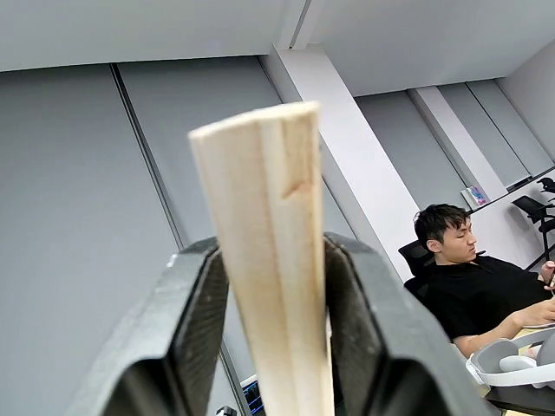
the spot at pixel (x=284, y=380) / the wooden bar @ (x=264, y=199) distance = 0.065 m
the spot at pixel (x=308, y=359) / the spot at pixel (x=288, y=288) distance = 0.028 m
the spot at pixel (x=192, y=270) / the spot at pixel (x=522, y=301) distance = 1.237 m
